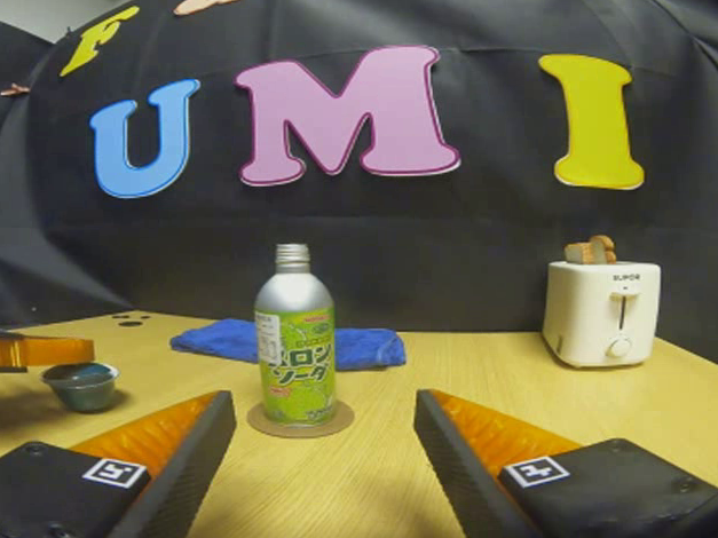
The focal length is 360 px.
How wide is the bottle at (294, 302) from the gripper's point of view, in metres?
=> 0.062m
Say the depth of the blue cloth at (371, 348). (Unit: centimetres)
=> 50.1cm
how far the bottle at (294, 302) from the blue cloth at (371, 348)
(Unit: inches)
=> 10.1in
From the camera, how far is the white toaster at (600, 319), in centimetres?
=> 34.8cm
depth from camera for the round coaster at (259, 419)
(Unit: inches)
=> 12.6in
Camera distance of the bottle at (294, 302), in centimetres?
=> 28.3cm
